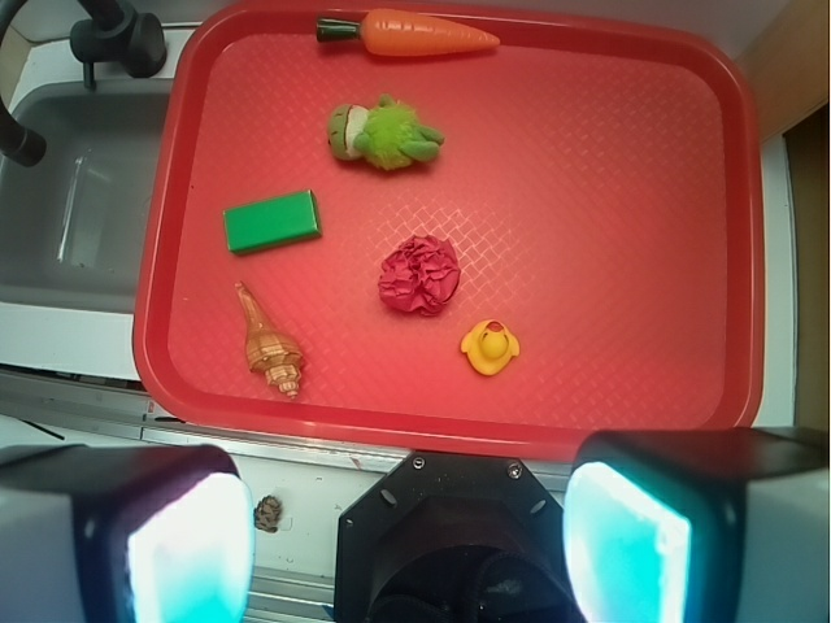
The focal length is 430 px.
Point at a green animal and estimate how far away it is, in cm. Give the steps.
Pixel: (384, 135)
Endpoints: (329, 146), (420, 124)
Size in pixels = √((420 − 329)² + (146 − 124)²) = 94 px
Real size ≈ 6.3 cm
Distance = focal length × real size / size in pixels = 430 × 6.3 / 94 = 28.8 cm
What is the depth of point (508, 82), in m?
0.31
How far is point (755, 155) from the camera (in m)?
0.28
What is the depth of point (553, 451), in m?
0.27
